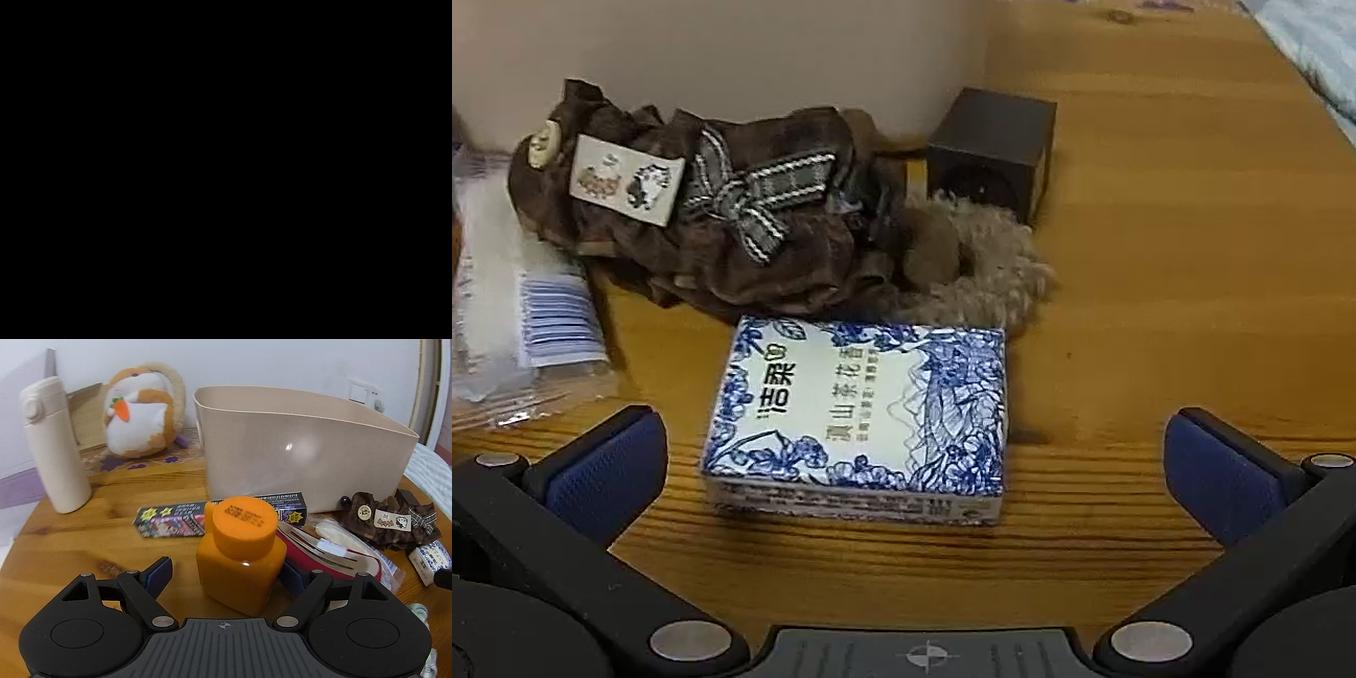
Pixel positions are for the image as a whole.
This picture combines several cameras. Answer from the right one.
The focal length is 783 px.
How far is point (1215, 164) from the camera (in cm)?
28.4
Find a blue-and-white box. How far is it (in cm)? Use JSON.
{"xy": [856, 421], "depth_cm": 16.3}
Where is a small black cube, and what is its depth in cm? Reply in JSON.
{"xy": [992, 152], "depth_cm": 22.6}
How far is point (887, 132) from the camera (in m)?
0.265
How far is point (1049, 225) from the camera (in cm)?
25.4
